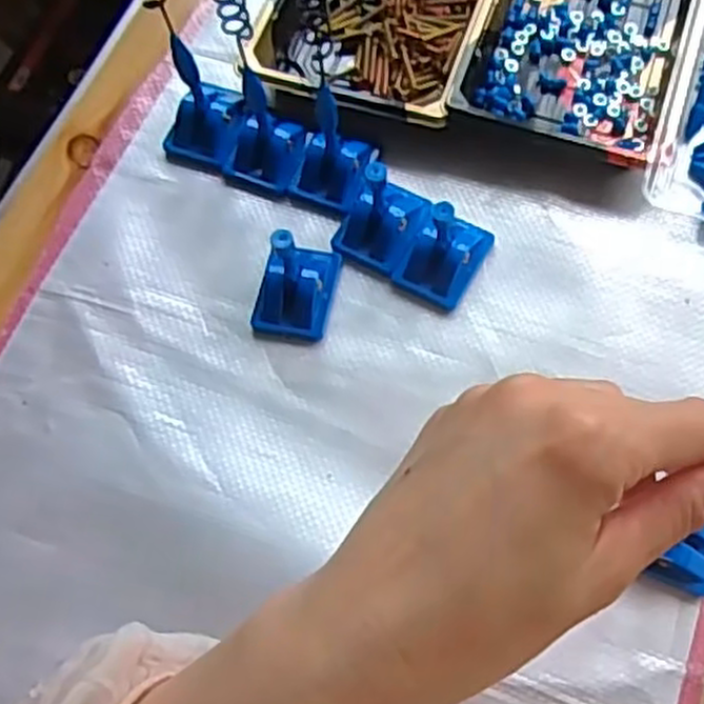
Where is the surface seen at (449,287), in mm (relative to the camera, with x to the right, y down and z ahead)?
(47, -29, 368)

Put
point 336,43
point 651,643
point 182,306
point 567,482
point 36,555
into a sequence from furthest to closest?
point 336,43 → point 182,306 → point 36,555 → point 651,643 → point 567,482

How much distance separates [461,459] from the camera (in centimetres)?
21.1

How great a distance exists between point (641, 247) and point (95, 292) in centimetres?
26.0

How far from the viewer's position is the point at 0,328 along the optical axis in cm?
39.4

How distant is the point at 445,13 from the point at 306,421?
238 millimetres

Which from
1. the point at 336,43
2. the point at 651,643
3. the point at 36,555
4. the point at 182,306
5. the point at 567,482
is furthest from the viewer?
the point at 336,43

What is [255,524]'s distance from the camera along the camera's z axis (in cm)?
33.5

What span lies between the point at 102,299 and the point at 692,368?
0.902ft

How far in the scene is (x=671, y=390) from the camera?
1.126 feet

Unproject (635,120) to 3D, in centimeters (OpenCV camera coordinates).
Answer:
(14.6, -11.7, 39.9)

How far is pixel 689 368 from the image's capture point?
0.345 m

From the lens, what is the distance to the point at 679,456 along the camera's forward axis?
206mm

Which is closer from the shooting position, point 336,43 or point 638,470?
point 638,470

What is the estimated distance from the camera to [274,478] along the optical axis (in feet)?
1.130

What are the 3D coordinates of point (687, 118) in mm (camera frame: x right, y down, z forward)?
(173, -119, 397)

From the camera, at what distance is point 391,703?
19.4 centimetres

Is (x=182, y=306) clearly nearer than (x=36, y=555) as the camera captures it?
No

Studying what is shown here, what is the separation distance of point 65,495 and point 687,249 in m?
0.302

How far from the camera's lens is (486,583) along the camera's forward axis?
19.1 centimetres

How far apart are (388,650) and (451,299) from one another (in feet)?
0.671

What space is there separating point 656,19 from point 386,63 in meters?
0.148

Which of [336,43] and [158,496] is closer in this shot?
[158,496]
